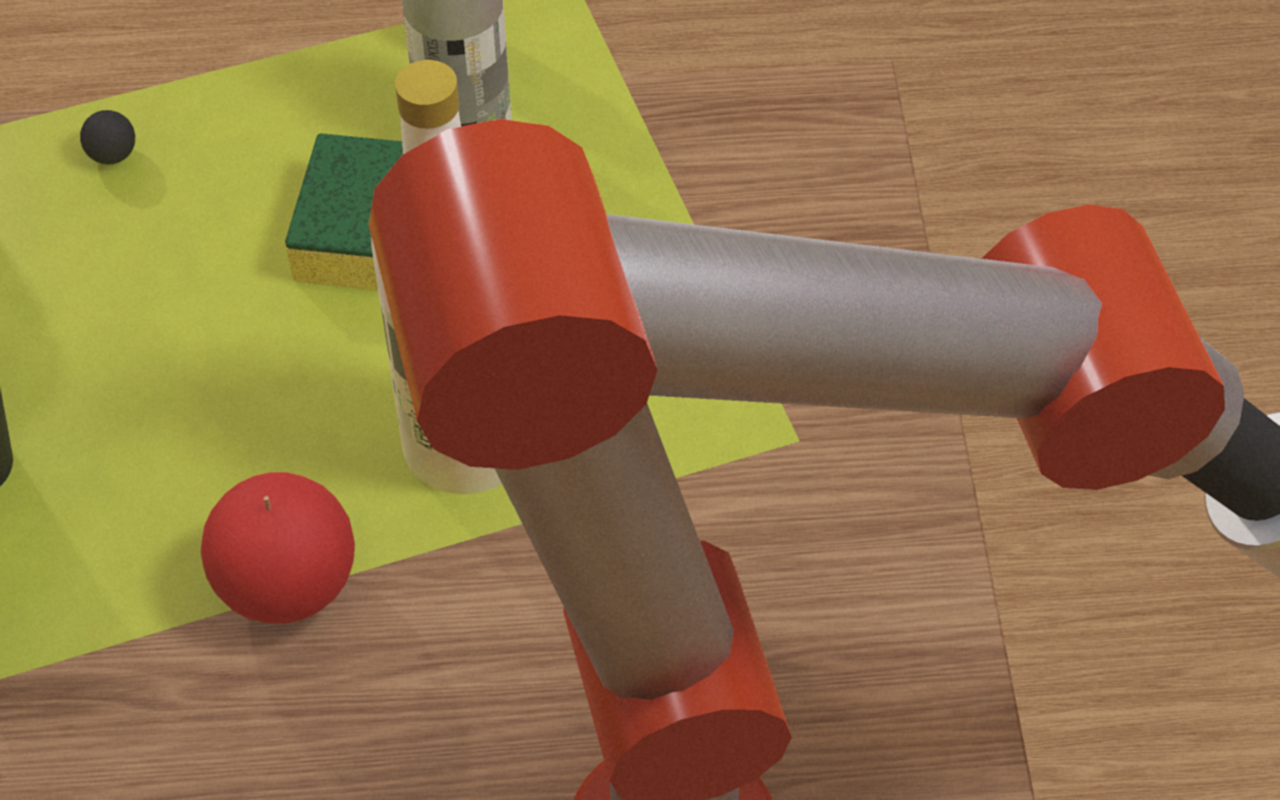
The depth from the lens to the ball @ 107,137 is 1.48 m.
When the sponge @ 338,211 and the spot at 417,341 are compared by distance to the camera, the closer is the spot at 417,341.
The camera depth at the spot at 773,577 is 1.32 m.
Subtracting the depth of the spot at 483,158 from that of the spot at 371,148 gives 0.66 m.
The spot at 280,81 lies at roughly 1.55 m from the camera.
